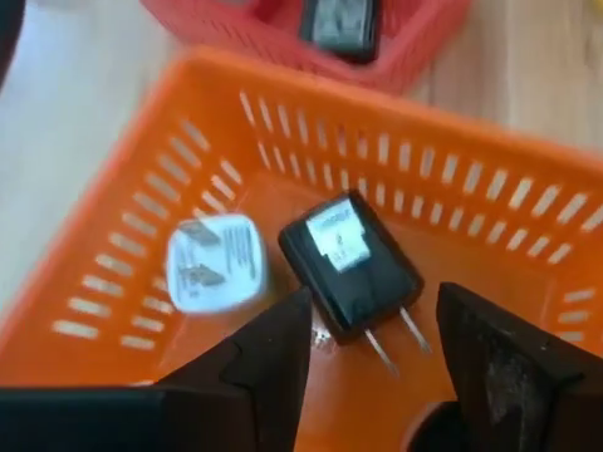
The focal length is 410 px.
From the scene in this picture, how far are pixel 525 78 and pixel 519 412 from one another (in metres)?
0.159

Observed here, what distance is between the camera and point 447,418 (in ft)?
0.412

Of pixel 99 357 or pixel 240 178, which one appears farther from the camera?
pixel 240 178

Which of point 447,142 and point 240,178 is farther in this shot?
point 240,178

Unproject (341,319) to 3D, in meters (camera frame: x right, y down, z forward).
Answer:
(0.012, 0.028, 0.121)

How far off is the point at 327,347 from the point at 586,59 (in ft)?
0.553

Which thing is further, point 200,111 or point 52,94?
point 52,94

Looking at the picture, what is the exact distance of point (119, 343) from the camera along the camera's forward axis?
13.9cm

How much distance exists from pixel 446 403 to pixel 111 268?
11.6 centimetres

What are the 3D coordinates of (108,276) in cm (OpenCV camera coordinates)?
(-5.9, 1.6, 13.1)

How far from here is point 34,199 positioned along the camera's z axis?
0.672 feet

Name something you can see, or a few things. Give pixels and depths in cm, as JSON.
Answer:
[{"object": "white adapter", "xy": [215, 264], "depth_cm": 13.1}, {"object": "black plug adapter", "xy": [349, 266], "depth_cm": 12.5}]

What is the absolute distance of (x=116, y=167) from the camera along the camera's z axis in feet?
0.409

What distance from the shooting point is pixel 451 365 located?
3.64 inches

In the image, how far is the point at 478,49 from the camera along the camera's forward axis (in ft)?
0.599

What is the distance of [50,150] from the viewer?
21.4 cm

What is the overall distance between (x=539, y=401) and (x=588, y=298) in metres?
0.079

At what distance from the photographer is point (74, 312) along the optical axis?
0.406 feet
